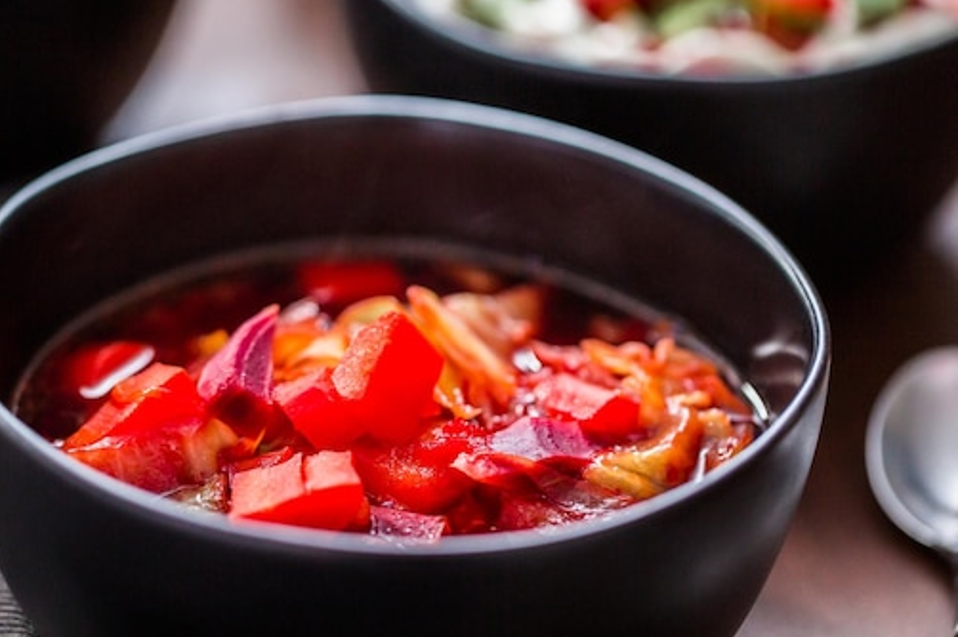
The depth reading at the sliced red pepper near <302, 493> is 15.1 in.
